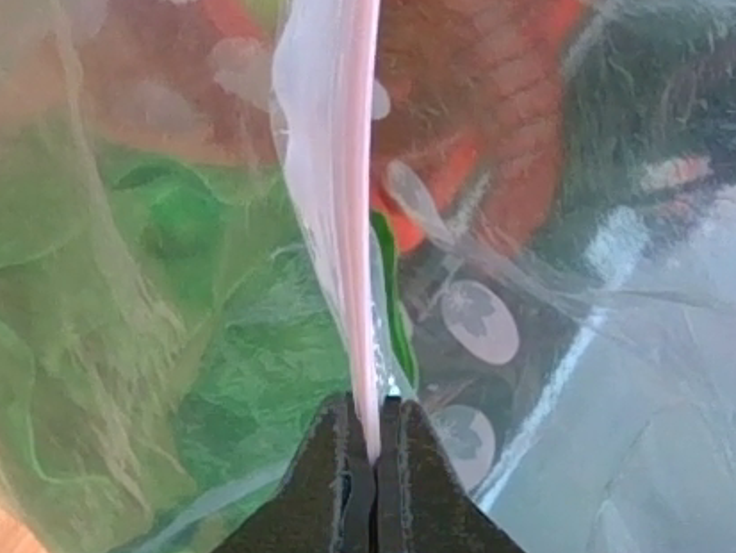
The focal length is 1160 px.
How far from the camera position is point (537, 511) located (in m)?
0.176

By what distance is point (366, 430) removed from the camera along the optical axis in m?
0.124

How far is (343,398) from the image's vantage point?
0.439ft

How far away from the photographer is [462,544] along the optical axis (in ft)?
0.312

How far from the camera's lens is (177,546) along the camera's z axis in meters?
0.181

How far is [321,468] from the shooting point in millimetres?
115

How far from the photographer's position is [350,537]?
0.099 m
